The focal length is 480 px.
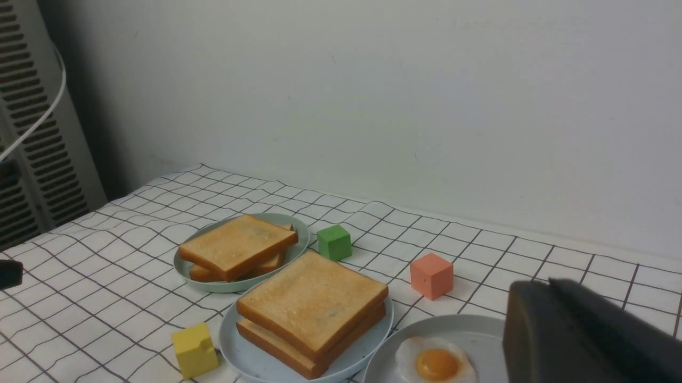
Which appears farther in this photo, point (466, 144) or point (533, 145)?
point (466, 144)

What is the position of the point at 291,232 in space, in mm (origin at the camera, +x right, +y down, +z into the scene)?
(-83, 45, 666)

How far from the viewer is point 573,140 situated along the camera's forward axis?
0.59m

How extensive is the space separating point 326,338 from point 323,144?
43.5 centimetres

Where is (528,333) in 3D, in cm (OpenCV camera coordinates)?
(3.3, 2.5, 9.0)

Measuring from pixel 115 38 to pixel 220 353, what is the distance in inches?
32.57

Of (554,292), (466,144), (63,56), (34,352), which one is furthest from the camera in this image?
(63,56)

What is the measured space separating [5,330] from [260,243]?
0.32 m

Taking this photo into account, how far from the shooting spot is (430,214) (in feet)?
2.46

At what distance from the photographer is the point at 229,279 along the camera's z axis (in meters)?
0.60

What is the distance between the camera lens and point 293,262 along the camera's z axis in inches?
22.40

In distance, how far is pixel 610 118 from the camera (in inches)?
22.00

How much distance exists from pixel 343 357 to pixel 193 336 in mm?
153

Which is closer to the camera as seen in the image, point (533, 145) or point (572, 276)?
point (572, 276)

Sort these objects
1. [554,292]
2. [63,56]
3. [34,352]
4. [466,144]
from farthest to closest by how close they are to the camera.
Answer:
[63,56]
[466,144]
[34,352]
[554,292]

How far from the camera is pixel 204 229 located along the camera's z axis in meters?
0.74

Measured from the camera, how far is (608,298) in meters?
0.53

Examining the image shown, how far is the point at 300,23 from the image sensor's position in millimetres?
753

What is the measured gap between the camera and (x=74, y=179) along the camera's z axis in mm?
1204

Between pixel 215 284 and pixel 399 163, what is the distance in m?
0.33

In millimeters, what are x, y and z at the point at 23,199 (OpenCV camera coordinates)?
(-749, -3, 1110)

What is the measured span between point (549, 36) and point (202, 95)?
662mm

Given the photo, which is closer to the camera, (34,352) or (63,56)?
(34,352)
